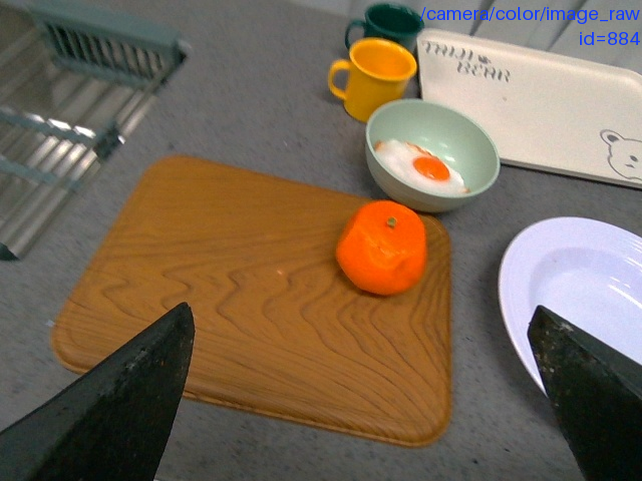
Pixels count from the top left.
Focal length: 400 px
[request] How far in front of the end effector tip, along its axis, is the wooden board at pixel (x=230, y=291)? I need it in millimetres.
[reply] 182
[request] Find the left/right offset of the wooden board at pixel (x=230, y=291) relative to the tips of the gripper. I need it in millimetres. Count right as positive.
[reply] -82
